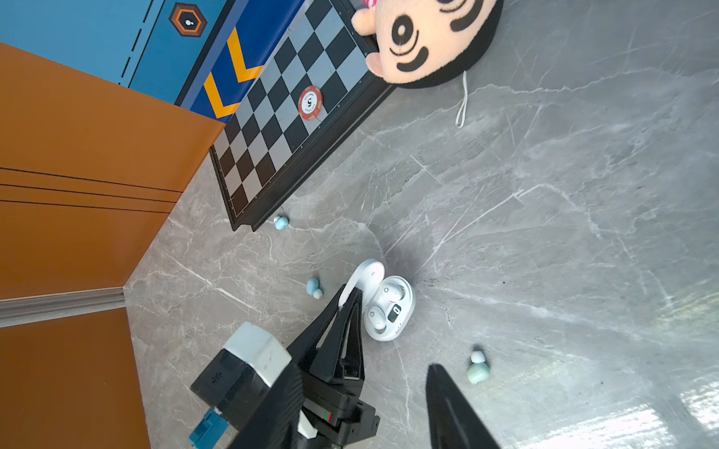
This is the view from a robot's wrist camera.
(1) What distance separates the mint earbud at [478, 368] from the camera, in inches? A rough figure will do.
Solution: 10
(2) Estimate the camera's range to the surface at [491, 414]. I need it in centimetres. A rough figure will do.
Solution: 27
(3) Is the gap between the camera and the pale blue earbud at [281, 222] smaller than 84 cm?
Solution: yes
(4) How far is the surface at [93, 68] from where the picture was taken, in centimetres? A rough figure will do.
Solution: 40
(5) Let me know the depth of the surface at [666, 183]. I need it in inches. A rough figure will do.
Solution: 8
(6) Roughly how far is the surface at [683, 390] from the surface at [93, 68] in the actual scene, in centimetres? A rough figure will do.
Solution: 71
